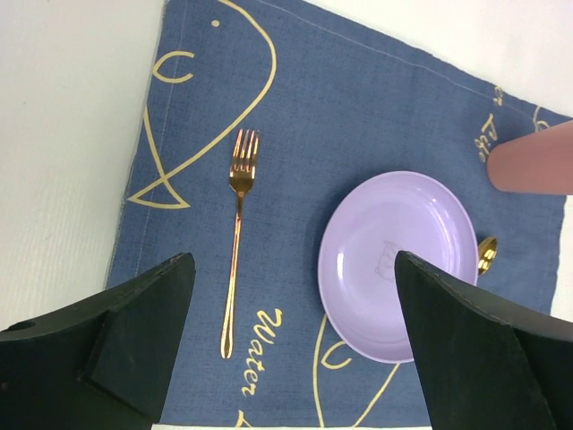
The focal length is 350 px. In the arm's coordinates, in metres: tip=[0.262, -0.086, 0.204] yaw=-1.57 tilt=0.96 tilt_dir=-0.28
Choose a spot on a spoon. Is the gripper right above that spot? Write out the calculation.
Spoon: pixel (488, 246)
Where the gripper would land: (223, 243)
Offset right in the picture ≈ 0.309 m
Offset up in the picture ≈ -0.009 m
Picture right, in the arm's axes = (cos(yaw), sin(yaw)) = (cos(-1.57), sin(-1.57)) = (0.001, -1.000)
Picture up, in the arm's axes = (-sin(yaw), cos(yaw)) = (1.000, 0.001)
Move = offset right · picture right + offset up · picture up = 0.309 · (0.001, -1.000) + (-0.009) · (1.000, 0.001) = (-0.009, -0.309) m
Target = tip + move = (0.262, -0.086) + (-0.009, -0.309) = (0.253, -0.395) m
Length of the move = √((-0.009)² + (-0.309)²) = 0.309 m
Lined up (within 0.02 m)? 0.309 ≥ 0.02, so no
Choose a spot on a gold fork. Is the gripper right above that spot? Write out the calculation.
Gold fork: pixel (243, 163)
Where the gripper would land: (223, 243)
Offset right in the picture ≈ 0.018 m
Offset up in the picture ≈ 0.076 m
Picture right, in the arm's axes = (cos(yaw), sin(yaw)) = (cos(-1.57), sin(-1.57)) = (0.001, -1.000)
Picture up, in the arm's axes = (-sin(yaw), cos(yaw)) = (1.000, 0.001)
Move = offset right · picture right + offset up · picture up = 0.018 · (0.001, -1.000) + 0.076 · (1.000, 0.001) = (0.076, -0.018) m
Target = tip + move = (0.262, -0.086) + (0.076, -0.018) = (0.338, -0.104) m
Length of the move = √(0.076² + (-0.018)²) = 0.078 m
Lined up (within 0.02 m)? 0.078 ≥ 0.02, so no
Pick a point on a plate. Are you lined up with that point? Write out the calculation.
Plate: pixel (398, 210)
Where the gripper would land: (223, 243)
Offset right in the picture ≈ 0.189 m
Offset up in the picture ≈ 0.033 m
Picture right, in the arm's axes = (cos(yaw), sin(yaw)) = (cos(-1.57), sin(-1.57)) = (0.001, -1.000)
Picture up, in the arm's axes = (-sin(yaw), cos(yaw)) = (1.000, 0.001)
Move = offset right · picture right + offset up · picture up = 0.189 · (0.001, -1.000) + 0.033 · (1.000, 0.001) = (0.033, -0.189) m
Target = tip + move = (0.262, -0.086) + (0.033, -0.189) = (0.295, -0.275) m
Length of the move = √(0.033² + (-0.189)²) = 0.192 m
Lined up (within 0.02 m)? 0.192 ≥ 0.02, so no
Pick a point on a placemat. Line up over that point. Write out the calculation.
Placemat: pixel (349, 105)
Where the gripper would land: (223, 243)
Offset right in the picture ≈ 0.130 m
Offset up in the picture ≈ 0.143 m
Picture right, in the arm's axes = (cos(yaw), sin(yaw)) = (cos(-1.57), sin(-1.57)) = (0.001, -1.000)
Picture up, in the arm's axes = (-sin(yaw), cos(yaw)) = (1.000, 0.001)
Move = offset right · picture right + offset up · picture up = 0.130 · (0.001, -1.000) + 0.143 · (1.000, 0.001) = (0.143, -0.130) m
Target = tip + move = (0.262, -0.086) + (0.143, -0.130) = (0.405, -0.216) m
Length of the move = √(0.143² + (-0.130)²) = 0.193 m
Lined up before moving (within 0.02 m)? 0.193 ≥ 0.02, so no
